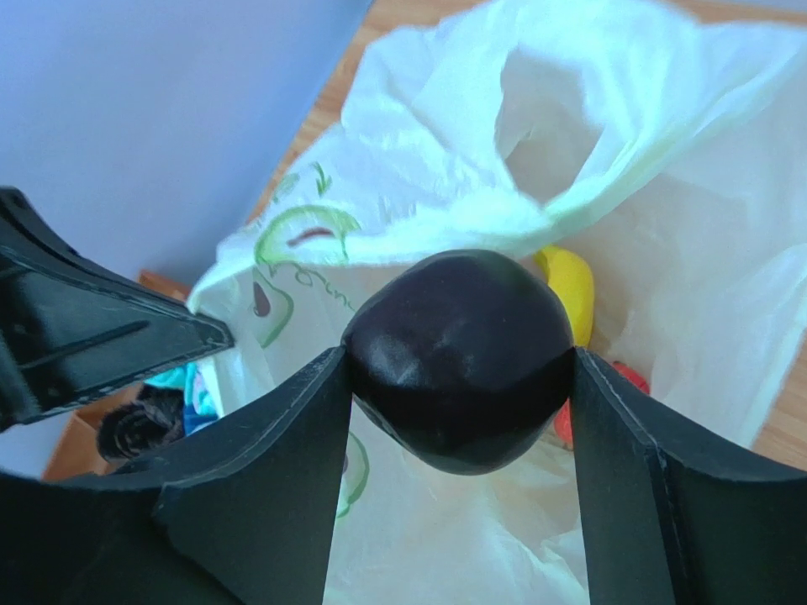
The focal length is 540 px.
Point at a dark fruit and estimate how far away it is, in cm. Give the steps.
Position in the image: (457, 340)
Edge pixels: (395, 440), (530, 272)
Size in the image = √((530 − 395)² + (440 − 272)²) = 216 px
Real size ≈ 5.5 cm
Depth = focal length × real size / size in the image = 540 × 5.5 / 216 = 13.8 cm
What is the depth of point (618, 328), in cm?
42.2
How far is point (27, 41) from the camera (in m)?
0.451
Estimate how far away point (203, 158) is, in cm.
60.1
